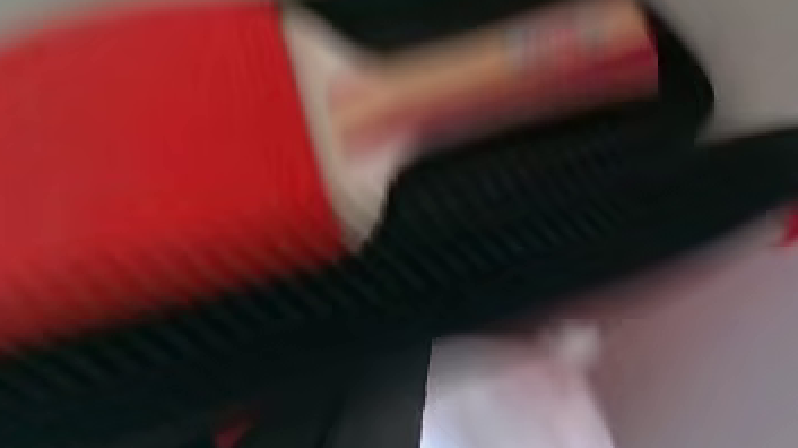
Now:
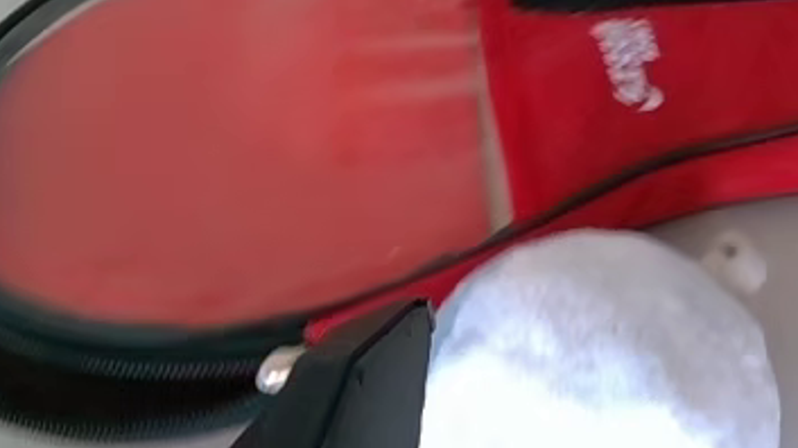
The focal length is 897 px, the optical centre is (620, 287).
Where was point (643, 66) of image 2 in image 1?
moved
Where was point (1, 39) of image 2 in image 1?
out of view
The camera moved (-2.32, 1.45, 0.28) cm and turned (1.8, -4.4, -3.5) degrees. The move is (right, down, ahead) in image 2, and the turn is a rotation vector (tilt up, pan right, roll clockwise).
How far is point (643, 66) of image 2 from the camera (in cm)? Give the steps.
Same point in image 1: it moved, so can't triangulate
Depth by eye ≈ 26.9 cm
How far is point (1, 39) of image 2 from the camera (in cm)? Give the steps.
Same point in image 1: out of view, so can't triangulate
Depth by eye ≈ 28.9 cm
